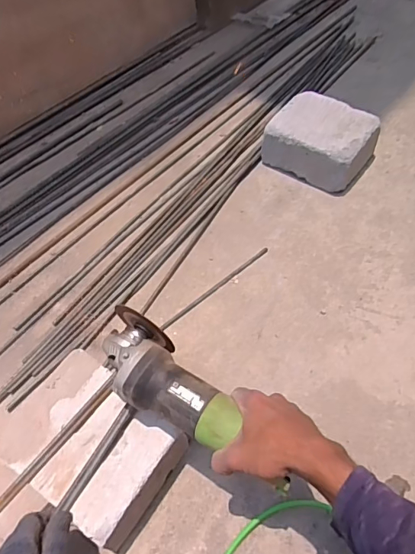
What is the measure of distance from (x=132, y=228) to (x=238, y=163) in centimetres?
30.2

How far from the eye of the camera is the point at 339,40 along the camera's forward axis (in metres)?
1.355

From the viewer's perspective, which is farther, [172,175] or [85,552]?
[172,175]

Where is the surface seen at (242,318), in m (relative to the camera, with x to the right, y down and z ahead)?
(0.061, 0.073, 0.763)

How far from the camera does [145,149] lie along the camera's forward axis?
3.500 ft

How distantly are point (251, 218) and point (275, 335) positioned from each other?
276mm

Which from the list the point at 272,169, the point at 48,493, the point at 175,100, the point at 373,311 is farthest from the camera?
the point at 175,100

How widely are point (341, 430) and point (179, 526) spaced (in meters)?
0.265

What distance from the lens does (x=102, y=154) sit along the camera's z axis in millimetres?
1057

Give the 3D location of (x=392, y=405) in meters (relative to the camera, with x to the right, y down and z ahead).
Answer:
(0.280, 0.194, 0.660)

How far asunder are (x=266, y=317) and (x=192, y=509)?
1.063ft

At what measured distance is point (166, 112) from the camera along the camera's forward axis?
1.152 m

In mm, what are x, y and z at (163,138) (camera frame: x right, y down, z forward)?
(-110, -346, 1092)

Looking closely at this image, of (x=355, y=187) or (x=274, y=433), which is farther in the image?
(x=355, y=187)

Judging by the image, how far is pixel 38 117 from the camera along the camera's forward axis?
1166mm

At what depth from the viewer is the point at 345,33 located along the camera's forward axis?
1377 mm

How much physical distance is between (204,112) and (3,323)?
727 mm

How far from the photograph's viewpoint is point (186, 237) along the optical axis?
0.877 metres

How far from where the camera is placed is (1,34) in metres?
1.072

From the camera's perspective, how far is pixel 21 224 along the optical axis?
3.020 feet

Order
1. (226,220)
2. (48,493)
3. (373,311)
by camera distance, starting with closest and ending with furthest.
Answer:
(48,493)
(373,311)
(226,220)

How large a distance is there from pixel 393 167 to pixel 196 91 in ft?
1.867

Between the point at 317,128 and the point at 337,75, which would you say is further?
the point at 337,75
